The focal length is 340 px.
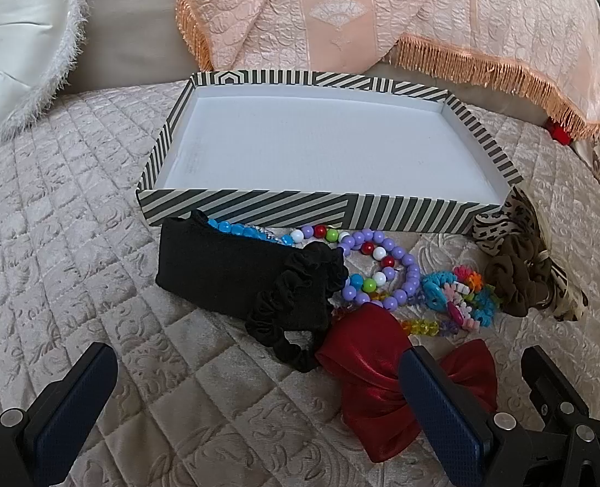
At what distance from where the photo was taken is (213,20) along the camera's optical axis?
1.300ft

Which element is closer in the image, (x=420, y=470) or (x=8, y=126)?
(x=420, y=470)

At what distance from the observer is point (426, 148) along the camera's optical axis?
0.34 metres

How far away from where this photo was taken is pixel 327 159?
12.17 inches

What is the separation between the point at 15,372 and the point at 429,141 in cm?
43.7

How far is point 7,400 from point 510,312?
0.32 meters

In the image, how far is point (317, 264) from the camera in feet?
0.55

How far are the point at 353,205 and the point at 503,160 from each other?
0.642 feet

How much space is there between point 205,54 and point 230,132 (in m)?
0.22

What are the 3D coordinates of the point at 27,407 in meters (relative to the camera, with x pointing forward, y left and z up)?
(0.133, 0.158, -0.097)

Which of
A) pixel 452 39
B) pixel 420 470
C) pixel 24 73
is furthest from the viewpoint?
pixel 452 39

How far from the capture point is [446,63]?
417 millimetres

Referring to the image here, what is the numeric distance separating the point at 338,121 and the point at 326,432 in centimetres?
31.2

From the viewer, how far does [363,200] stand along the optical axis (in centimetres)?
22.8

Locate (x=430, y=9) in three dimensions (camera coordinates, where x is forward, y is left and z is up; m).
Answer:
(0.369, -0.196, 0.329)

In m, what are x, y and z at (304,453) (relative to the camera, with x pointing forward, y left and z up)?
(0.143, -0.005, -0.103)

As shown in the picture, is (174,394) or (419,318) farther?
(419,318)

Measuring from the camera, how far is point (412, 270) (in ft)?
0.73

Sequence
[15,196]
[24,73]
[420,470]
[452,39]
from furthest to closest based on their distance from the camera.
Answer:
[452,39], [24,73], [15,196], [420,470]

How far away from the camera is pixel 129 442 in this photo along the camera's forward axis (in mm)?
135

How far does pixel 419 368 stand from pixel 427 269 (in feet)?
0.49

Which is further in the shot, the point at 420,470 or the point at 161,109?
the point at 161,109

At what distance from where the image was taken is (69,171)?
0.945ft
